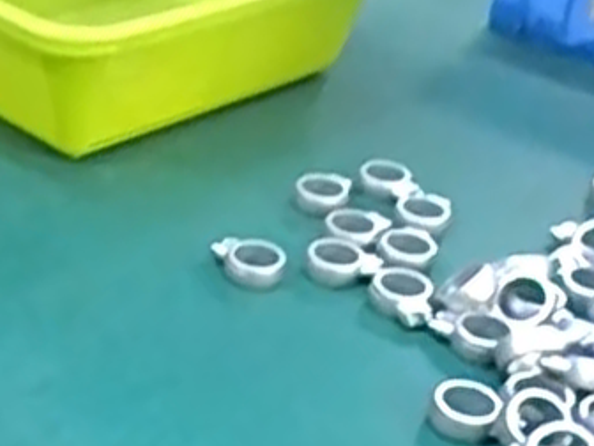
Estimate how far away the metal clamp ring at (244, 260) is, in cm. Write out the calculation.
Edges: (211, 252), (287, 259)
Real size ≈ 3.4 cm
Size in pixels = √((287 - 211)² + (259 - 252)²) = 76 px
Focal length ≈ 1150 px
Depth = focal length × real size / size in pixels = 1150 × 3.4 / 76 = 51.4 cm
